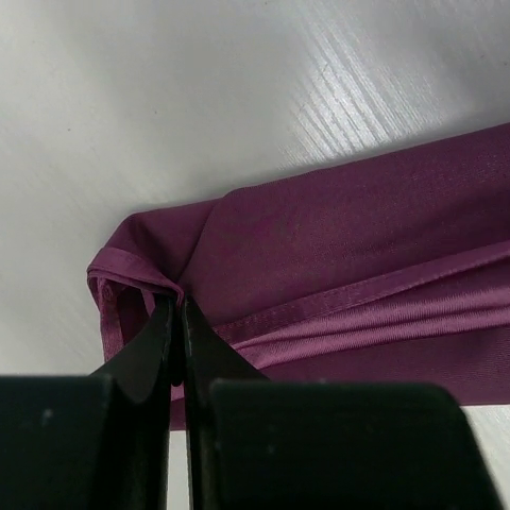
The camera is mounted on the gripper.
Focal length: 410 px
Is the robot's tool lined up with the napkin near [355, 244], allowing 1.5 in of error?

no

distance camera the napkin near [355, 244]
Tell me briefly.

5.6 in, roughly.

